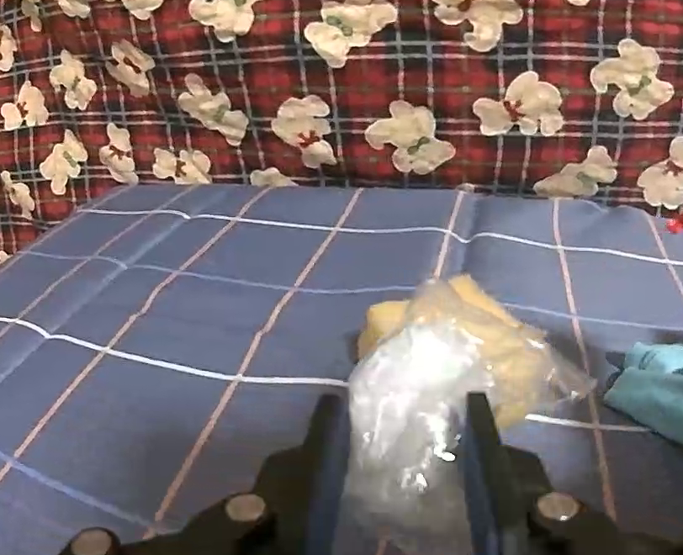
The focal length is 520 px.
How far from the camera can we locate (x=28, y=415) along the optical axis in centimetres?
22.8

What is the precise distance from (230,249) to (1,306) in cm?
18.5

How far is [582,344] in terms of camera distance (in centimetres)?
26.2

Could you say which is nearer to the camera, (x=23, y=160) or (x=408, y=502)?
(x=408, y=502)

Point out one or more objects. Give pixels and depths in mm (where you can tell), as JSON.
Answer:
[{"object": "crumpled clear plastic bag", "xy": [414, 420]}, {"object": "blue checked tablecloth", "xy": [124, 378], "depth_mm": 255}, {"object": "teal cloth", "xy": [670, 404], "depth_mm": 193}]

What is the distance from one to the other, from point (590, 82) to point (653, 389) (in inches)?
10.89

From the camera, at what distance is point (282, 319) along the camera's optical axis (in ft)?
0.98

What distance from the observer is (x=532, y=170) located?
16.80 inches

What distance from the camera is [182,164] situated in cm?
52.7

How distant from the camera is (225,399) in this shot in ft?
0.79

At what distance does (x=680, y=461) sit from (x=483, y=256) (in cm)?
20.2

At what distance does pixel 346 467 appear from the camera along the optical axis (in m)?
0.11

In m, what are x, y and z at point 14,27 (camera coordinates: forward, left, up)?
(0.485, 0.413, 0.302)

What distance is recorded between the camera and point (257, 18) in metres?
0.40

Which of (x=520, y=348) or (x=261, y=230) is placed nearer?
(x=520, y=348)

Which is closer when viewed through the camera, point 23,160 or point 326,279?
point 326,279

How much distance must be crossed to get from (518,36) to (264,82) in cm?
22.2

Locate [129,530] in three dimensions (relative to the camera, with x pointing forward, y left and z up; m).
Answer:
(0.175, 0.087, -0.099)
